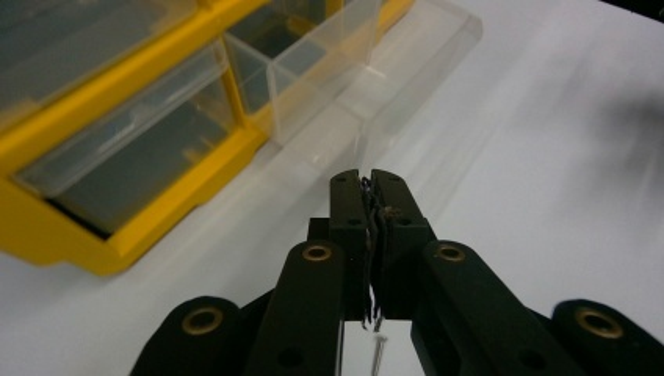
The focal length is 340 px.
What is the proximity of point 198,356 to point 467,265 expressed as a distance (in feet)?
0.171

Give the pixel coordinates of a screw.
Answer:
(367, 187)

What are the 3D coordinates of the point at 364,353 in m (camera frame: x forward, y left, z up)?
(0.206, -0.021, -0.101)

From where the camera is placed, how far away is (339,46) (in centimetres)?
23.9

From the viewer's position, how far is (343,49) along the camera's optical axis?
0.813 feet

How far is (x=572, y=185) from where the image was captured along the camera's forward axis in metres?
0.274

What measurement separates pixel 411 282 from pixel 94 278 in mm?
224

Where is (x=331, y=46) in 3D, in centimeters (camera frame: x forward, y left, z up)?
(22.9, -0.1, 9.6)

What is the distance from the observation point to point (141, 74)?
6.27 inches

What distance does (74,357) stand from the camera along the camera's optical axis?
0.196 metres

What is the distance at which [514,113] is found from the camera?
0.309 meters

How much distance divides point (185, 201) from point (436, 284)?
202 mm

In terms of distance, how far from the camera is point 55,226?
0.161 metres

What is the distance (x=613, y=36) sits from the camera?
0.369 metres

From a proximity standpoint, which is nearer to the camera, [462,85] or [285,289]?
[285,289]

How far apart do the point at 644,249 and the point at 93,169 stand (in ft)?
1.205

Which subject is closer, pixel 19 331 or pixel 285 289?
pixel 285 289
